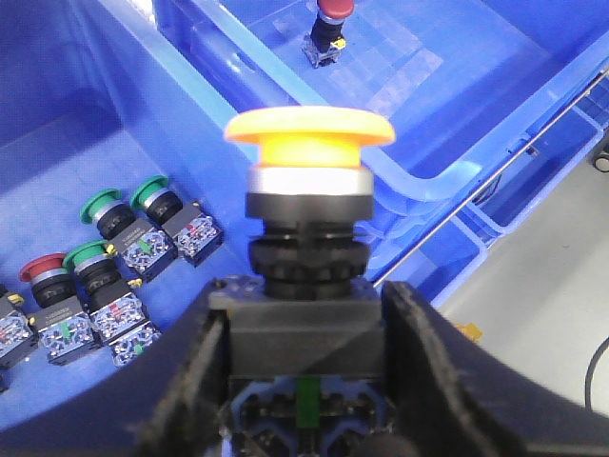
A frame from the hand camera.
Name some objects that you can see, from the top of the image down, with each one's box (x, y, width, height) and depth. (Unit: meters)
blue plastic bin: [154, 0, 455, 278], 0.551 m
blue plastic bin: [0, 0, 485, 430], 0.445 m
yellow plastic part: [225, 106, 171, 62], 0.084 m
black part with green cap: [130, 175, 54, 51], 0.386 m
black part with green cap: [80, 189, 56, 51], 0.373 m
black part with green cap: [63, 240, 67, 72], 0.350 m
black part with red cap: [19, 253, 57, 55], 0.343 m
yellow plastic part: [7, 293, 18, 13], 0.344 m

